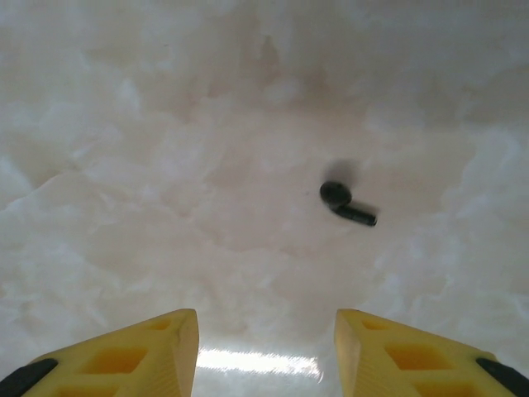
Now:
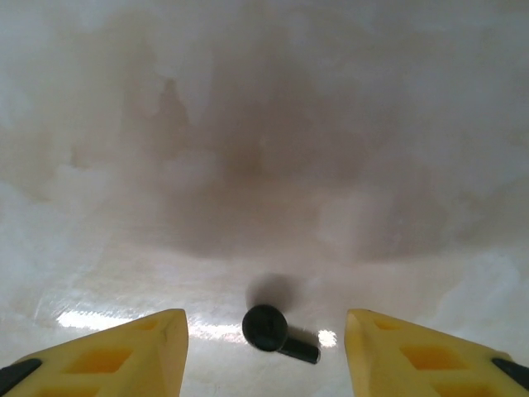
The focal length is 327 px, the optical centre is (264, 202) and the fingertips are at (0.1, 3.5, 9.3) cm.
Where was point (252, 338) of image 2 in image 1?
[324, 198]
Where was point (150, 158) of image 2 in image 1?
[255, 86]
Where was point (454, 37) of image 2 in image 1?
out of view
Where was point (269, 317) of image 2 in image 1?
[338, 183]
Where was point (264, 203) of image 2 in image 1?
[329, 108]
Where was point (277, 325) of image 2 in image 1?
[343, 188]
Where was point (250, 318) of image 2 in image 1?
[325, 186]
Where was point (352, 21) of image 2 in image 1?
out of view
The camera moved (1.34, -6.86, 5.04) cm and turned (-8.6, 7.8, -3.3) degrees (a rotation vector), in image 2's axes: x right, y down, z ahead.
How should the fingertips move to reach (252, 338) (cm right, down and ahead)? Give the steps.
In image 1: (324, 198)
Lens distortion: small
With the camera's turn undone = (324, 198) rotated by (8.6, -7.8, 3.3) degrees = (281, 151)
Shift in y = 151 - 338 = -187 px
Pixels from centre = 151 - 202 = -51 px
Depth = (focal length * move down - pixels from centre * move ahead) / shift = (327 * (-6.86) - (-51) * 5.04) / (-187) = (-2243.22 - (-257.04)) / (-187) = -1986.18 / (-187) = 10.6 cm
Right of the camera = (x - centre x) * depth / focal length = (252 - 264) * 10.6 / 327 = -0.4 cm
Down from the camera = (y - centre y) * depth / focal length = (338 - 202) * 10.6 / 327 = 4.4 cm
Offset = (right, down, depth) - fingertips = (-0.4, 4.4, 10.6) - (0.1, 3.5, 9.3) = (-0.5, 0.9, 1.3) cm
Would closing now pinch that exact spot? maybe
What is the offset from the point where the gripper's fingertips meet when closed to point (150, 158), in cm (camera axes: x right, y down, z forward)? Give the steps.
In image 1: (255, 86)
Lens distortion: small
With the camera's turn undone = (255, 86) rotated by (8.6, -7.8, 3.3) degrees = (217, 24)
Shift in y = 24 - 158 = -134 px
Pixels from centre = 24 - 202 = -178 px
Depth = (focal length * move down - pixels from centre * move ahead) / shift = (327 * (-6.86) - (-178) * 5.04) / (-134) = (-2243.22 - (-897.12)) / (-134) = -1346.1 / (-134) = 10.0 cm
Right of the camera = (x - centre x) * depth / focal length = (150 - 264) * 10.0 / 327 = -3.5 cm
Down from the camera = (y - centre y) * depth / focal length = (158 - 202) * 10.0 / 327 = -1.3 cm
Offset = (right, down, depth) - fingertips = (-3.5, -1.3, 10.0) - (0.1, 3.5, 9.3) = (-3.6, -4.8, 0.7) cm
Would closing now pinch that exact spot? no
